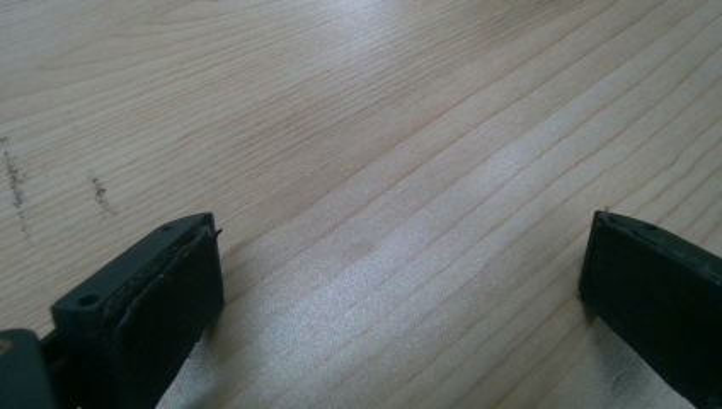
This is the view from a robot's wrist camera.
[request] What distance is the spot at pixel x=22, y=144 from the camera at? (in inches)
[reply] 4.7 in
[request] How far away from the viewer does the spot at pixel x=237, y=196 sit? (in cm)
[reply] 11.0 cm
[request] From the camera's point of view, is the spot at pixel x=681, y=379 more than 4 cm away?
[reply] yes
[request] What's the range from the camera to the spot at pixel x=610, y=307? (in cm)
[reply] 7.9 cm
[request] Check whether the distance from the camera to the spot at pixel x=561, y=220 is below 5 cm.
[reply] no
